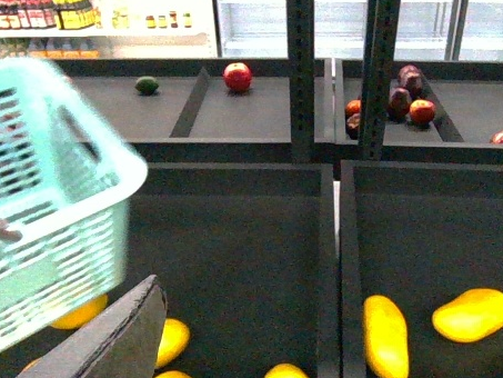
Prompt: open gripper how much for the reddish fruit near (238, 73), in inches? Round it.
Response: 4 in

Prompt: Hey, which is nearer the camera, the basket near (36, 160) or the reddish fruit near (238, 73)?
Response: the basket

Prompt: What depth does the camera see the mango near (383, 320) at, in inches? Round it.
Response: 23 in

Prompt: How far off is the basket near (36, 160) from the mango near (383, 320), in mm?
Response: 554 mm

